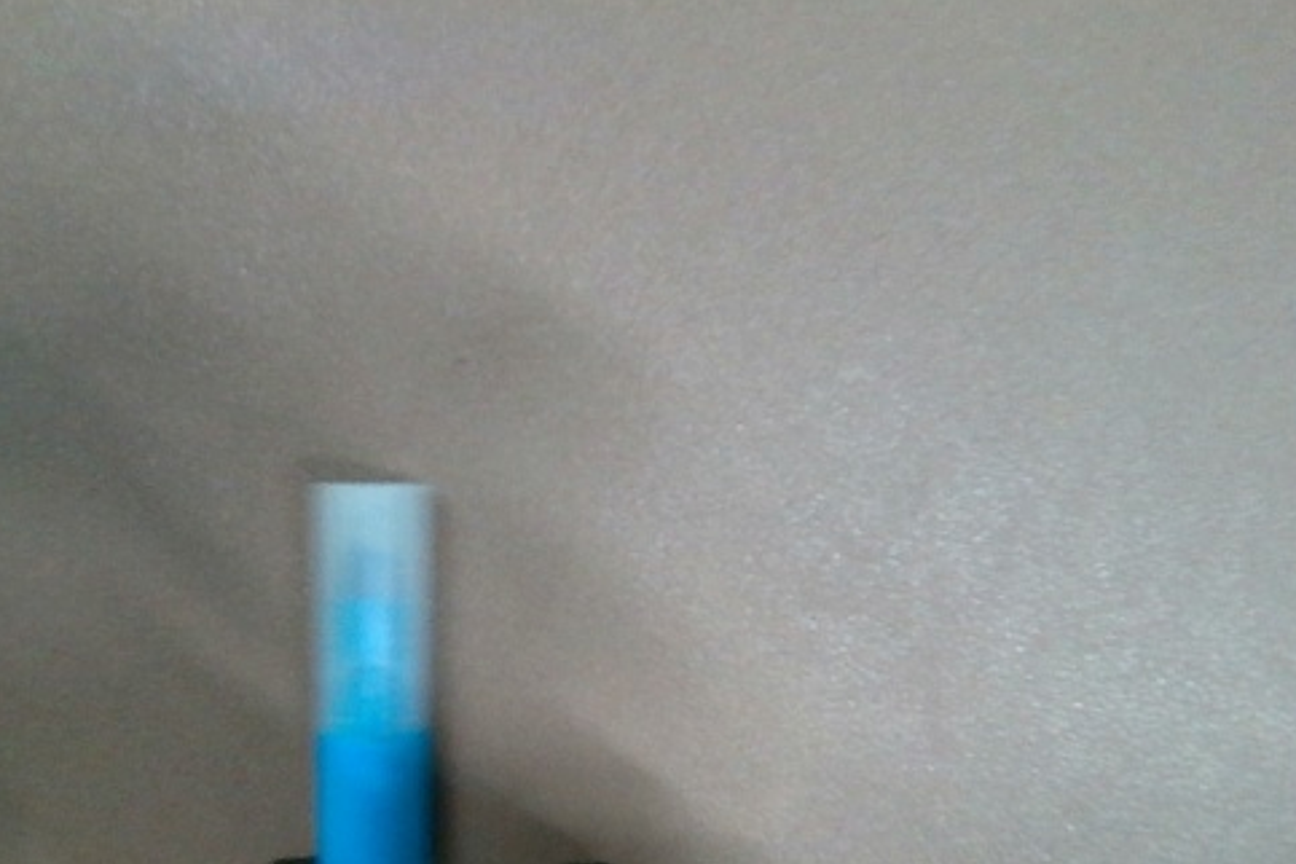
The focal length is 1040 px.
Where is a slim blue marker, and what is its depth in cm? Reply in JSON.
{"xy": [371, 524], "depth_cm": 14.6}
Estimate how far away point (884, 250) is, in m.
0.145
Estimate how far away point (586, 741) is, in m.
0.152
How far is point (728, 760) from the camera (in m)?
0.151
